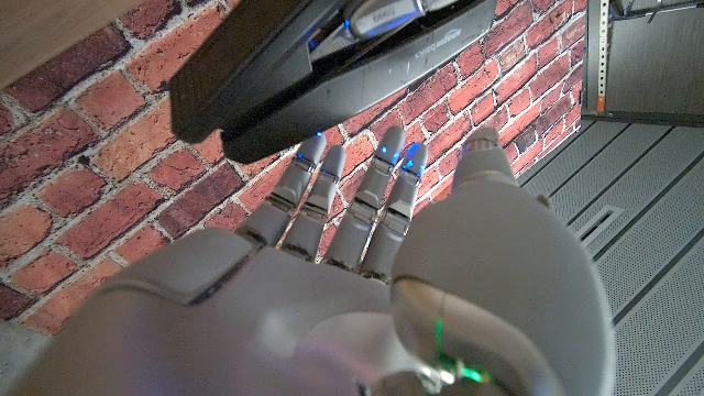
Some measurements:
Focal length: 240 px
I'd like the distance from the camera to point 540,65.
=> around 74.4cm
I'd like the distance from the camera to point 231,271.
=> around 6.5cm
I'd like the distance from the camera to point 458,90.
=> around 67.0cm
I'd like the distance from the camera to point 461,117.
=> around 70.2cm
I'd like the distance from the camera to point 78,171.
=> around 43.2cm
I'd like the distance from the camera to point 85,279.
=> around 48.7cm
